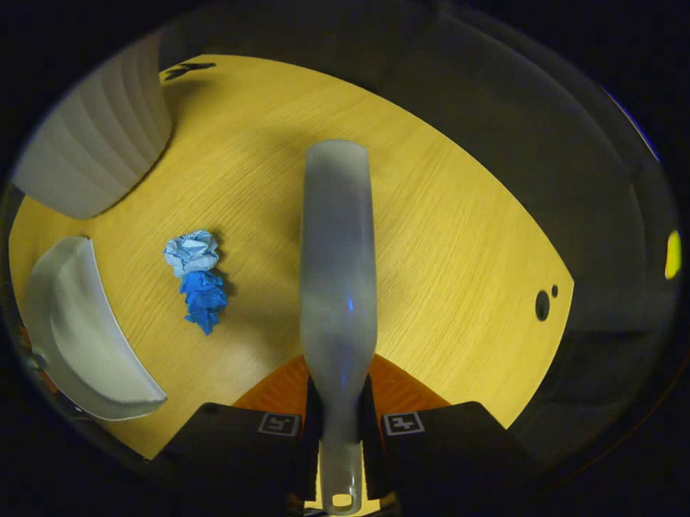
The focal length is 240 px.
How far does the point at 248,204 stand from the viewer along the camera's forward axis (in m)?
0.20

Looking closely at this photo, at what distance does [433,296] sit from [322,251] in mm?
169

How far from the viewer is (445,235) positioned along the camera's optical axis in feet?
0.81

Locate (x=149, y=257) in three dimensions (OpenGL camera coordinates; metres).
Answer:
(-0.192, 0.003, -0.165)

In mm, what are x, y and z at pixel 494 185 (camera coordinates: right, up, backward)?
(231, 128, -285)

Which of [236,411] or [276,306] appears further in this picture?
[276,306]

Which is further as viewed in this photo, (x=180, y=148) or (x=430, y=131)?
(x=430, y=131)

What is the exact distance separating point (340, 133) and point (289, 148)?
68mm

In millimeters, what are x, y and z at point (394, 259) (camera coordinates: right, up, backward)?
(49, -1, -224)

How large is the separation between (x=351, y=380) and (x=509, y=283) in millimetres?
284

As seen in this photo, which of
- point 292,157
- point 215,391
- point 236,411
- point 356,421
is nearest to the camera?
point 236,411

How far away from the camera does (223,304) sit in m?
0.16

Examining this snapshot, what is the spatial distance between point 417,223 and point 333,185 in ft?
0.52

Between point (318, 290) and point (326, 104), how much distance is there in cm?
30.2

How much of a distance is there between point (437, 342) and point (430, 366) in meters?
0.03

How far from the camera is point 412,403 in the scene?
3.11 inches

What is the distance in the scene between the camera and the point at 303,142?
0.23 meters

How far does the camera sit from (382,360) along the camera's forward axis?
0.388 feet

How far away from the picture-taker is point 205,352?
0.536 feet

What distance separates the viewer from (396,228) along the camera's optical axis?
0.23 metres

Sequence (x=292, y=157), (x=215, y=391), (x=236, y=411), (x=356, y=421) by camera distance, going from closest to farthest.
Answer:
(x=236, y=411) → (x=356, y=421) → (x=215, y=391) → (x=292, y=157)

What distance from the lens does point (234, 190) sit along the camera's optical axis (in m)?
0.20

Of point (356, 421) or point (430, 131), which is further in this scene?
point (430, 131)
